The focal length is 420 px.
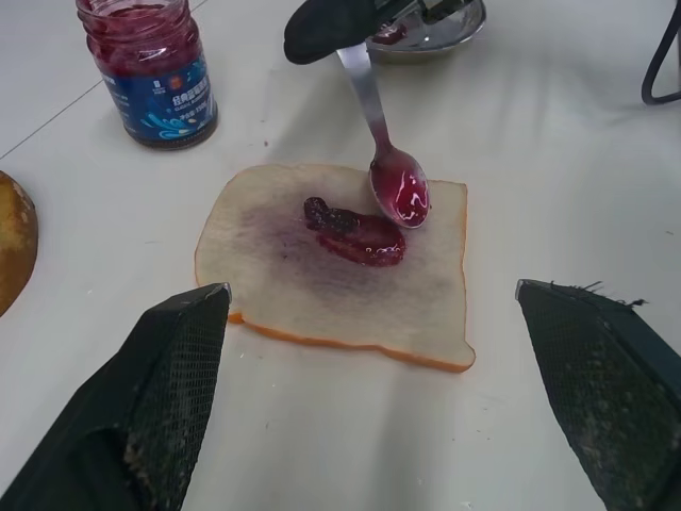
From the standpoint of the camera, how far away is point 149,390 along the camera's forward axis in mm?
62

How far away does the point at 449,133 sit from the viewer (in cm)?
27.6

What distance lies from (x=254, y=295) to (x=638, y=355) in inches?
6.15

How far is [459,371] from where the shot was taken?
7.25 inches

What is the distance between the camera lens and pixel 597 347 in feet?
0.24

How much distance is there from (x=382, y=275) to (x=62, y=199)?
0.19 m

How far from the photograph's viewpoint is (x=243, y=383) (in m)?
0.18

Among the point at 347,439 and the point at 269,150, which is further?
the point at 269,150

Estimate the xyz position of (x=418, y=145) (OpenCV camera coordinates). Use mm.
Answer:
(51, -74, 269)

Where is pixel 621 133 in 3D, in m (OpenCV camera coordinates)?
(0.189, -0.086, 0.279)

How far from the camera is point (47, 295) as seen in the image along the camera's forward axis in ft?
0.68

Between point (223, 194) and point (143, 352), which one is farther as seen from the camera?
point (223, 194)

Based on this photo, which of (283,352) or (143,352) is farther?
(283,352)

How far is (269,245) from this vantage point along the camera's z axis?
20.9 cm

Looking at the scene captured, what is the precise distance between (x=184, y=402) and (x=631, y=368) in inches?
2.87

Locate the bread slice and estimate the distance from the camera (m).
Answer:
(341, 261), 0.205 m

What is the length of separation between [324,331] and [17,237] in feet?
0.52

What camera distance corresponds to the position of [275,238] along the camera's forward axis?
0.21 meters

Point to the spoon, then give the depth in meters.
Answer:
(385, 138), 0.196 meters
